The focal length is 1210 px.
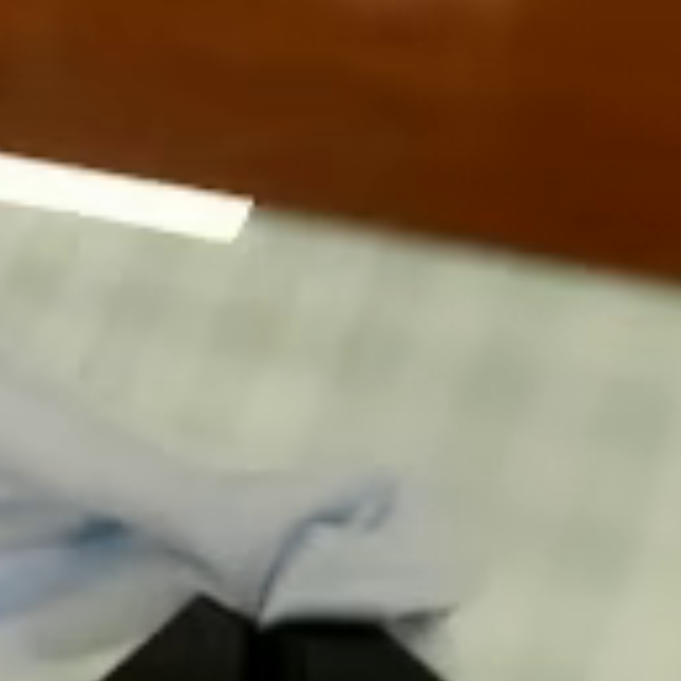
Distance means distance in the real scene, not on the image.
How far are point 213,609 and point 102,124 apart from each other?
0.650m

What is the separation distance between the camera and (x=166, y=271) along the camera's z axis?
73.1cm

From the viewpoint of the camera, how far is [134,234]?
747 mm

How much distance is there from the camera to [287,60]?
2.397 feet

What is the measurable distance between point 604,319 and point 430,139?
0.144 meters

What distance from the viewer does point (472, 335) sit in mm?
676

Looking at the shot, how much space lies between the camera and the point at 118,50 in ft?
2.515

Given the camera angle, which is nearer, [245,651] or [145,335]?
[245,651]

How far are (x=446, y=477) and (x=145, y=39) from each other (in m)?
0.338

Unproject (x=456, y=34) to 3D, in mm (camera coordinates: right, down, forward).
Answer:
(64, -171, 685)

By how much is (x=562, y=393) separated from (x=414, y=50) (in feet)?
0.701

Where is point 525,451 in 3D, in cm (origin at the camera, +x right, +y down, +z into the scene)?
(9.6, 5.8, 64.2)

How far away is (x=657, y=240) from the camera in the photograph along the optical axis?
0.665 meters

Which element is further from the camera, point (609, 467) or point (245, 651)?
point (609, 467)

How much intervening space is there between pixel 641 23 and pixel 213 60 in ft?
0.837

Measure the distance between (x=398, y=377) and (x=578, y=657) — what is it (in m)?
0.176

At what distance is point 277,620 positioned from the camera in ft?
0.581

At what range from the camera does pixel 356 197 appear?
72.1cm

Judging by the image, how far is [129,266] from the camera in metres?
0.737

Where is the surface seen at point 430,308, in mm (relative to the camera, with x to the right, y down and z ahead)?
(50, -18, 686)

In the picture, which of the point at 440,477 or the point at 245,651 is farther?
the point at 440,477
